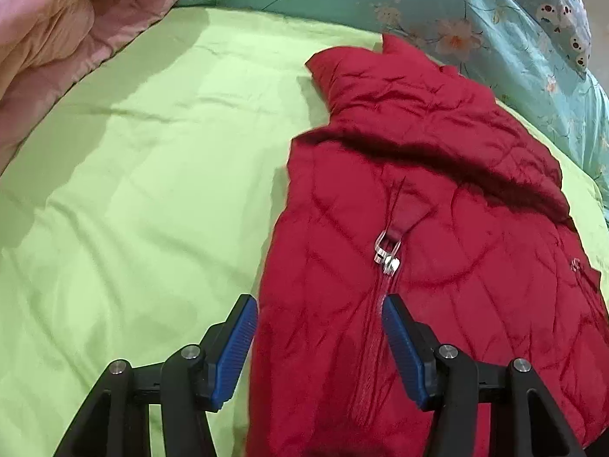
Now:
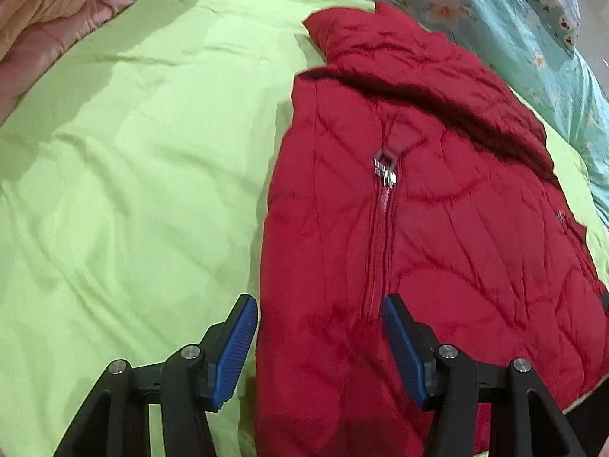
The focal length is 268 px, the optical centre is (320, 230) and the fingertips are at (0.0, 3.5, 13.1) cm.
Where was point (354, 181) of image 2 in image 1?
[351, 275]
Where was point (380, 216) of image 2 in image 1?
[378, 311]
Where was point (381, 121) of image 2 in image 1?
[386, 191]
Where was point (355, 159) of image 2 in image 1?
[355, 245]
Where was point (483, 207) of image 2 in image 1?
[492, 281]
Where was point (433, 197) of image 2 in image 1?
[438, 280]
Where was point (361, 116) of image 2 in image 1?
[364, 187]
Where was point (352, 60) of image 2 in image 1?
[356, 116]
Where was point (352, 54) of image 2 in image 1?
[356, 107]
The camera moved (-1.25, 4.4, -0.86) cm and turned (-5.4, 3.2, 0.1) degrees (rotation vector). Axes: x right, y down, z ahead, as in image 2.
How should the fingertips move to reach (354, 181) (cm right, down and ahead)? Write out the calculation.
In image 1: (351, 275)
Lens distortion: small
Without the rotation = (351, 275) rotated by (5.4, -3.2, -0.1) degrees = (336, 249)
Parallax in y = 249 - 181 = 68 px
Pixels from centre = 249 - 230 = 19 px
Depth = (focal length * move down - pixels from centre * move ahead) / parallax = (268 * 4.4 - 19 * (-0.86)) / 68 = (1179.2 - (-16.34)) / 68 = 1195.54 / 68 = 17.6 cm
Right of the camera = (x - centre x) * depth / focal length = (354 - 320) * 17.6 / 268 = 2.2 cm
Down from the camera = (y - centre y) * depth / focal length = (181 - 230) * 17.6 / 268 = -3.2 cm
From the fingertips = (right, down, depth) - fingertips = (2.2, -3.2, 17.6) - (0.0, 3.5, 13.1) = (2.2, -6.7, 4.5) cm
Would closing now pinch that exact spot? no
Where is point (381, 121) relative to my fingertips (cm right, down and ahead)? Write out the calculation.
In image 1: (386, 191)
Lens distortion: too large to triangulate
Depth: about 21.8 cm
Right of the camera: about 5.4 cm
Down from the camera: about -9.6 cm
From the fingertips = (right, down, depth) - fingertips = (5.4, -9.6, 21.8) - (0.0, 3.5, 13.1) = (5.4, -13.1, 8.7) cm
Would closing now pinch that exact spot? no
